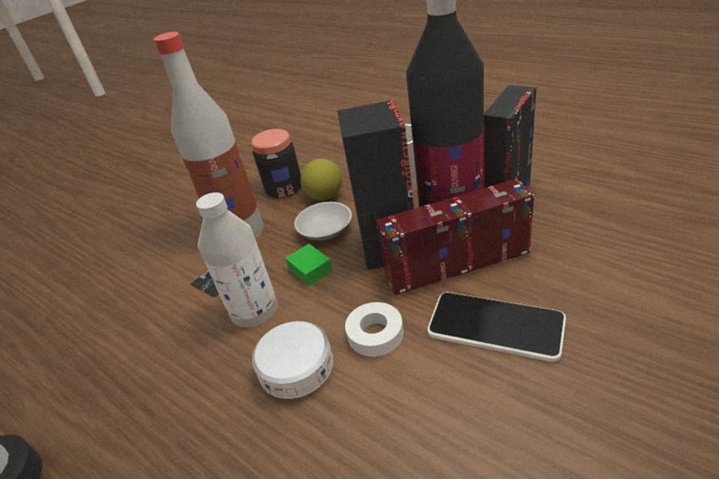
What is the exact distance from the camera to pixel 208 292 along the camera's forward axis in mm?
699

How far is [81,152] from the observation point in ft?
3.716

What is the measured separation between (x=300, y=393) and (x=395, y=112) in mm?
329

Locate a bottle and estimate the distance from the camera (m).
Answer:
(234, 263), 0.575 m

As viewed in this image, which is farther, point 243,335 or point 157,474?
point 243,335

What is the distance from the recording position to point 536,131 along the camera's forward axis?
90.3 centimetres

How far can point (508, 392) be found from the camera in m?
0.512

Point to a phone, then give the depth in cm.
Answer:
(499,325), 56.9 cm

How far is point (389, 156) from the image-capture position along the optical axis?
22.98 inches

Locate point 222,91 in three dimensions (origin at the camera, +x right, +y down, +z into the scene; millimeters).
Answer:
(-345, -374, 1292)

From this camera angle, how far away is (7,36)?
2213 millimetres

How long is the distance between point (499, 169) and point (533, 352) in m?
0.258

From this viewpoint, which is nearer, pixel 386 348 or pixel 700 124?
pixel 386 348

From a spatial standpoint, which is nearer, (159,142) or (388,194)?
(388,194)

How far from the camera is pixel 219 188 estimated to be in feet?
2.323

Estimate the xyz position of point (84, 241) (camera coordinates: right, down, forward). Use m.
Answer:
(-0.456, 0.003, 0.848)

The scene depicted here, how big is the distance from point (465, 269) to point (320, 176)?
27.5cm

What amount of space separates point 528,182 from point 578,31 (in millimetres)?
695

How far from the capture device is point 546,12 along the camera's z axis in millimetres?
1388
